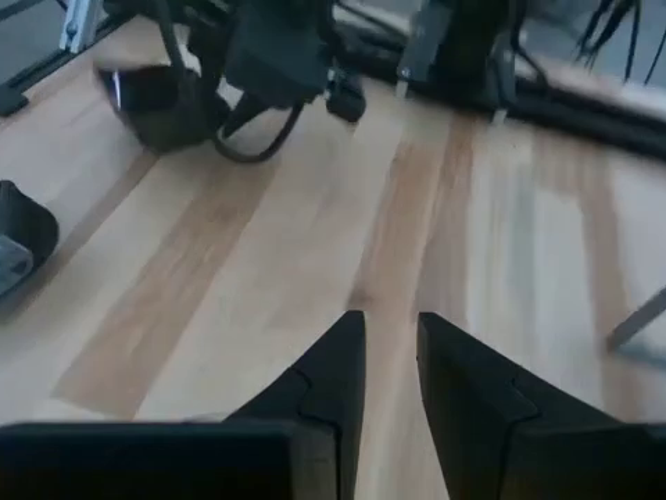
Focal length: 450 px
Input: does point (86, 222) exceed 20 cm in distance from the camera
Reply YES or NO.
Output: YES
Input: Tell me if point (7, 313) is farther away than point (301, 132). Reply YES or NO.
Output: NO
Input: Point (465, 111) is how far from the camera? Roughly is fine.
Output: The image puts point (465, 111) at a depth of 48 cm.
